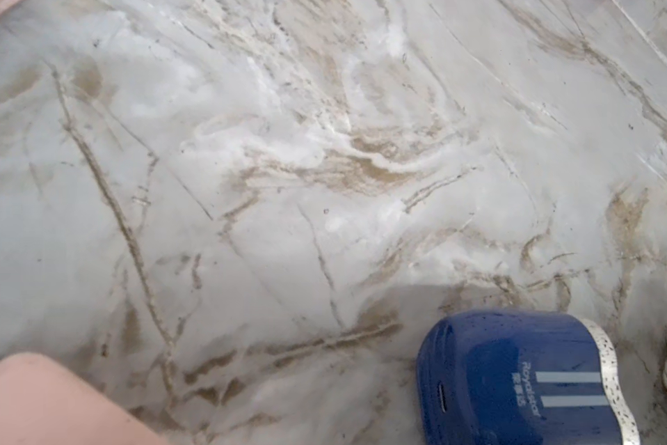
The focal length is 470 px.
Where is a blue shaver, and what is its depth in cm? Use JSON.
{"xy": [528, 418], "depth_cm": 13.3}
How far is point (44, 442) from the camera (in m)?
0.085
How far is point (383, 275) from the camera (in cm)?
17.0
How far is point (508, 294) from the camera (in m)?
0.194
